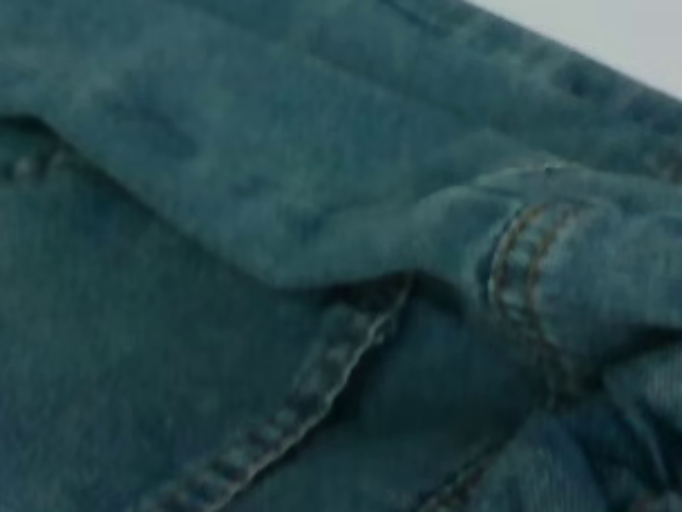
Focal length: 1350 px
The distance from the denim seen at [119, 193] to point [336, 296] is 6cm.
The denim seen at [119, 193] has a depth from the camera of 30cm.
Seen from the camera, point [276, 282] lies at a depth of 28cm.
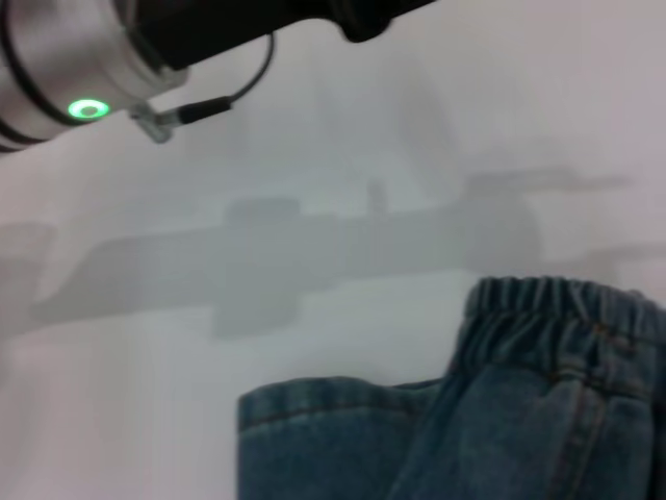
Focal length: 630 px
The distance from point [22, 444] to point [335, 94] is 29cm.
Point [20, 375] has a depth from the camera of 32cm.
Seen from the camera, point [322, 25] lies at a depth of 51cm.
